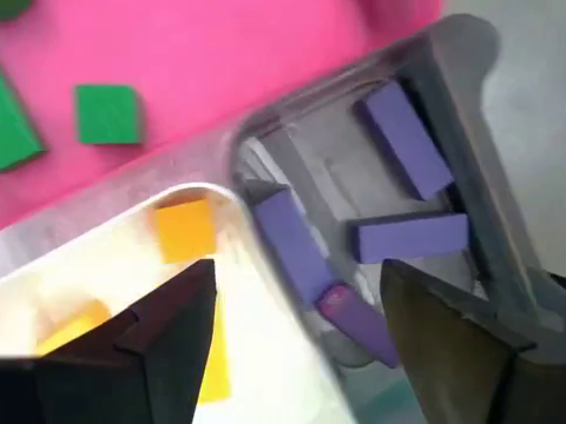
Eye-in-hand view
### The white tray located at 39,307 should sit in the middle of the final image. Adding canvas is not allowed, only trimming: which side, left or right?
right

### Suppose the image is cut down the middle and the two halves trade places. Would the part of the white tray located at 39,307 then sit in the right-hand half?
yes

